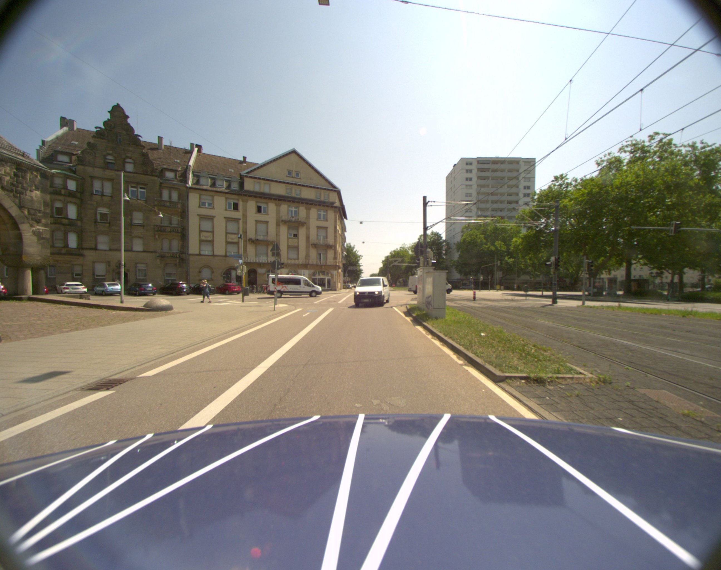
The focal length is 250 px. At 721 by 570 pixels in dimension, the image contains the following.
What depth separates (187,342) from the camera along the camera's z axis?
7.48 meters

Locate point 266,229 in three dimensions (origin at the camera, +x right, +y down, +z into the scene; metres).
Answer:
(-15.60, -9.53, 41.60)

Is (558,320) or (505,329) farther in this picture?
(558,320)

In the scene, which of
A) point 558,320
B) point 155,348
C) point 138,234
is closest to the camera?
point 155,348

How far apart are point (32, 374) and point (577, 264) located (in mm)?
90661

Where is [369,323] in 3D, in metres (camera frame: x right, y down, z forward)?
(0.32, 1.47, 10.47)

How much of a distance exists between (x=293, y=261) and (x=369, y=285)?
28910 millimetres

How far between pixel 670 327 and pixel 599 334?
13.6ft

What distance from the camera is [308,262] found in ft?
145

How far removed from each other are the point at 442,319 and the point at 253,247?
38154 mm

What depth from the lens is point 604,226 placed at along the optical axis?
32.5 metres

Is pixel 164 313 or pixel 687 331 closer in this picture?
pixel 687 331

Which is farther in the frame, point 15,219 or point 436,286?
point 15,219

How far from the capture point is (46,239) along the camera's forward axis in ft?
40.4

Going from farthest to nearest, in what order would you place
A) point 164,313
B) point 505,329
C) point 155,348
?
point 164,313, point 505,329, point 155,348

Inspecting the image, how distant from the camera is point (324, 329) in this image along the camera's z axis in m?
9.46

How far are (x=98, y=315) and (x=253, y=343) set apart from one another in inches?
374

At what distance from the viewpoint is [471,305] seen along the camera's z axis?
16.9 metres

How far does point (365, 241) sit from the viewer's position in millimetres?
56639

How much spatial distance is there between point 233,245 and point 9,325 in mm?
33145

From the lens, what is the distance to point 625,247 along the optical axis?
37963mm

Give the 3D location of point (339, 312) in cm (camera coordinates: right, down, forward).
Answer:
(-130, 141, 1450)

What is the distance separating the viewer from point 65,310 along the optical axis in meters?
11.5
